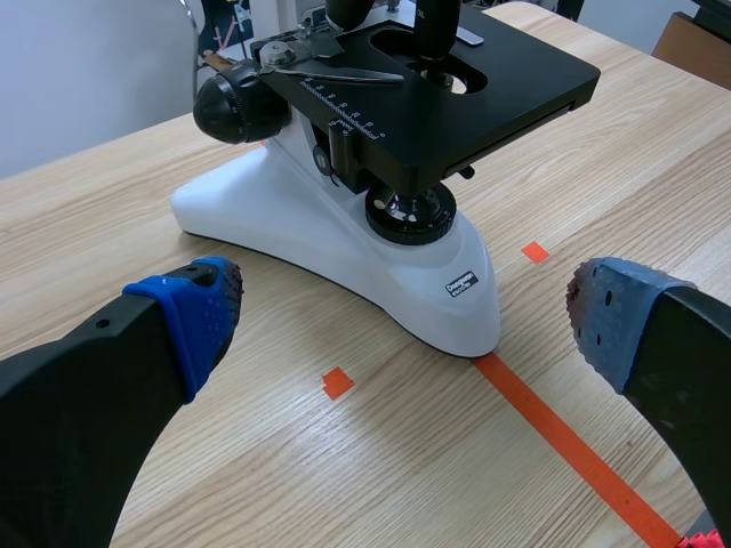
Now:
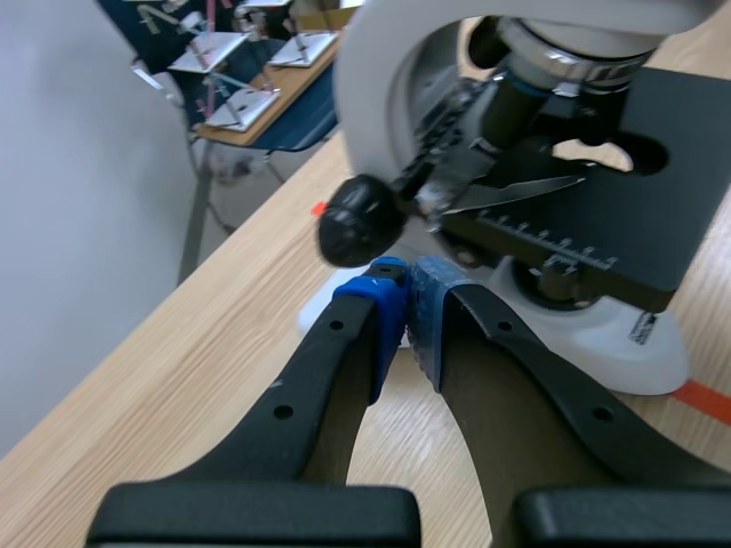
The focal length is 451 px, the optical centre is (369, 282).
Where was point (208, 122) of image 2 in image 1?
[220, 53]
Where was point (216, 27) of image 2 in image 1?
out of view
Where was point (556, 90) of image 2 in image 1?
out of view
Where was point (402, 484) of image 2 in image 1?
hidden
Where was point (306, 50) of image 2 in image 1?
hidden
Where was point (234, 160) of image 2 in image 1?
hidden
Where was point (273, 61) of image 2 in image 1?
hidden
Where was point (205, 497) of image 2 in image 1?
on the gripper
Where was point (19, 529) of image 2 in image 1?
out of view
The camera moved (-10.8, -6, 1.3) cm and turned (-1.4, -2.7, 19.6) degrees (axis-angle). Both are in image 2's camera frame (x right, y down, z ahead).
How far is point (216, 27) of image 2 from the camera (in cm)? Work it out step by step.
Same point in image 1: out of view, so can't triangulate
Estimated depth: about 116.0 cm
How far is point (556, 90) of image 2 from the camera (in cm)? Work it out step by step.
Same point in image 1: out of view, so can't triangulate
Estimated depth: about 18.6 cm
